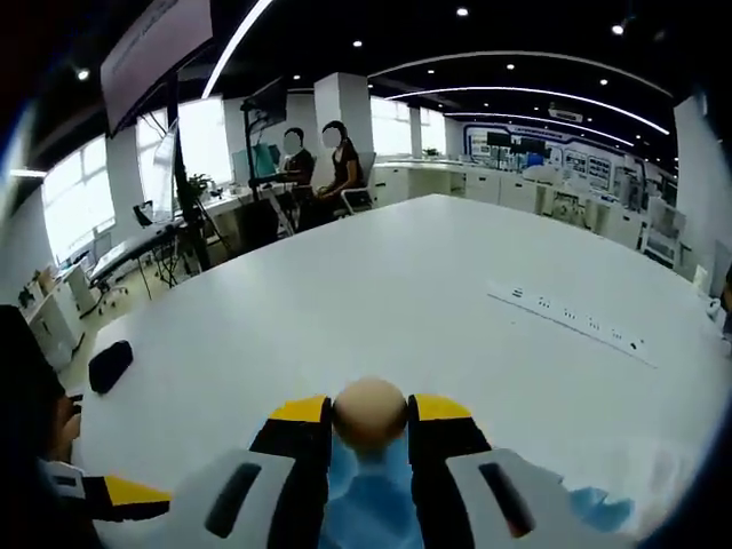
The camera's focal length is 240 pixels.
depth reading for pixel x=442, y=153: 5.64 m.
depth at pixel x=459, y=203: 0.82 m.
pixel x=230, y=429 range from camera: 0.15 m.
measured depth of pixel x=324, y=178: 4.19 m.
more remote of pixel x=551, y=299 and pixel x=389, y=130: Pixel x=389, y=130.
